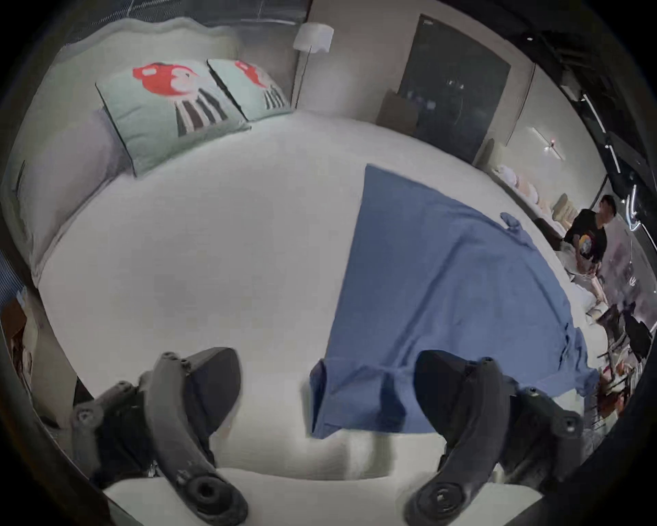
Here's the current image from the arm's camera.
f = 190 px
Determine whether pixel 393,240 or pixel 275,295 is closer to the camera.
Pixel 275,295.
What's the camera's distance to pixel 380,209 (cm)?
27.8 centimetres.
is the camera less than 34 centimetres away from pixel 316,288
Yes.
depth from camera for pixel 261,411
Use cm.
9.8 centimetres.
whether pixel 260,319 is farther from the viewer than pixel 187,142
No.
